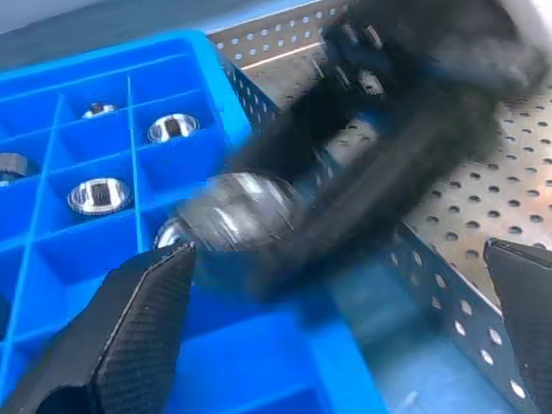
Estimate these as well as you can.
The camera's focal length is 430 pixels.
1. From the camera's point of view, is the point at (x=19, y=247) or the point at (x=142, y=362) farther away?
the point at (x=19, y=247)
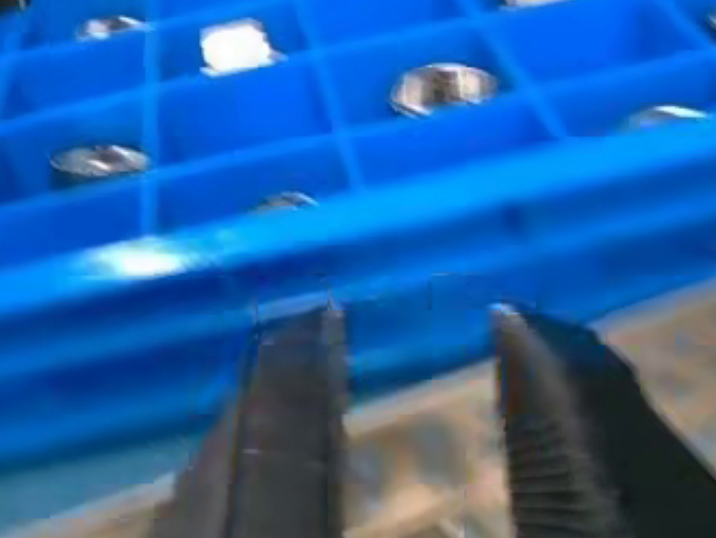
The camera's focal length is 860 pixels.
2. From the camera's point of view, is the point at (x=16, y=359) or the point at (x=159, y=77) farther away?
the point at (x=159, y=77)
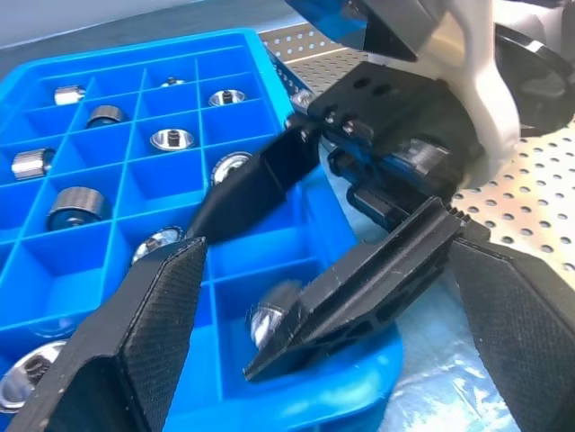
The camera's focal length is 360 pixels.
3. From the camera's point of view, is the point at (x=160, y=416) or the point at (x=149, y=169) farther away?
the point at (x=149, y=169)
